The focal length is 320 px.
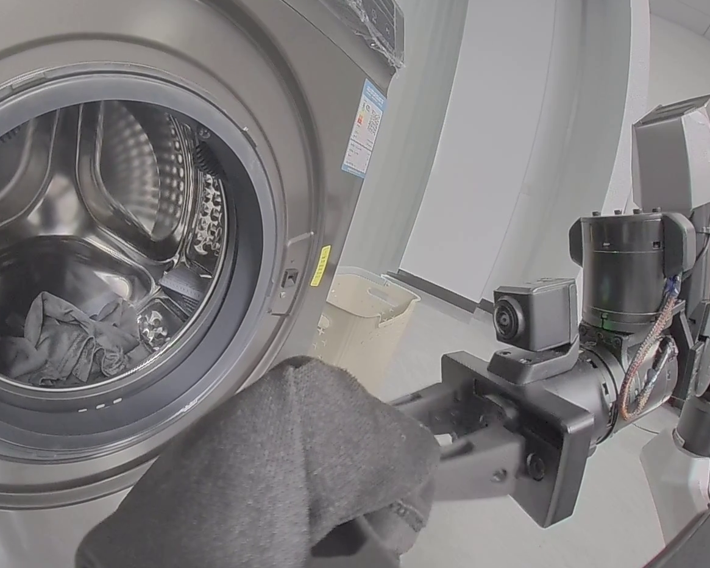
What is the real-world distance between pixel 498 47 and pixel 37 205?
2712 millimetres

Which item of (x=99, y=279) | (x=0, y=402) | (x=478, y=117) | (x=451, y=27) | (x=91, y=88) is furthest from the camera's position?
(x=478, y=117)

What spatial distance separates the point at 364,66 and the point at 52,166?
0.418 meters

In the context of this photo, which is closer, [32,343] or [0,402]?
[0,402]

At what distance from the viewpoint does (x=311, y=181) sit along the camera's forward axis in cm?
33.2

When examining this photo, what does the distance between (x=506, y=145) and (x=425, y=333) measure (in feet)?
4.727

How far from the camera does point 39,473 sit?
0.517 ft

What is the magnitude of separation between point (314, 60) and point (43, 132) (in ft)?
1.180

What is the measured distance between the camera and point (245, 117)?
9.05 inches

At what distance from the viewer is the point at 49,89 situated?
95 mm

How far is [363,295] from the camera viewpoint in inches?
41.96

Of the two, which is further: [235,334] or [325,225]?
[325,225]

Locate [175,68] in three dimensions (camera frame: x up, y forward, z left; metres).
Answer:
(0.146, 0.160, 0.111)

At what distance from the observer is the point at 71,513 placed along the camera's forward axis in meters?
0.192

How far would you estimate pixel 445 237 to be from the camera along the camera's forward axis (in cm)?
236.9

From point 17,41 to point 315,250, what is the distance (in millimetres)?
348

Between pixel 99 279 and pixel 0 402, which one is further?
pixel 99 279

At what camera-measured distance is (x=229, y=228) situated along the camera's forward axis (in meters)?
0.341

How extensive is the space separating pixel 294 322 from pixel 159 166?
35.0 centimetres

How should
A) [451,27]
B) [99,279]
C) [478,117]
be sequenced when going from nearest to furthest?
1. [99,279]
2. [451,27]
3. [478,117]

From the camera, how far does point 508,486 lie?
0.396 feet

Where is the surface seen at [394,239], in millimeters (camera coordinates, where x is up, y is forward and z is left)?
(307, 2230, -275)

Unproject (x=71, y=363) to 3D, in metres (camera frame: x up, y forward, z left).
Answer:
(-0.099, 0.265, 0.320)
